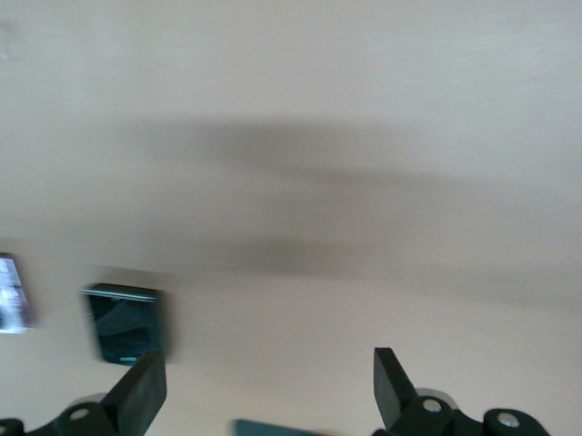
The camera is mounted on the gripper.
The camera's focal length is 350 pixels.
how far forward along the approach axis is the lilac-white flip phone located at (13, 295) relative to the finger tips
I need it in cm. 19.2cm in the pointing direction.
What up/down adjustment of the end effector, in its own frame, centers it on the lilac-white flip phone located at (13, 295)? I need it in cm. Go 3.1cm down.
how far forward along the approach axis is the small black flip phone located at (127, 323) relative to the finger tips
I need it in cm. 17.1cm in the pointing direction.
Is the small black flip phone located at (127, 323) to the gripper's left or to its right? Easy: left.
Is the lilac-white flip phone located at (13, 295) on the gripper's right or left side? Left for the lilac-white flip phone located at (13, 295).
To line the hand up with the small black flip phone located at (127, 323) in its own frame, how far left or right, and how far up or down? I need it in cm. You'd move 15.1cm left and 5.2cm down.
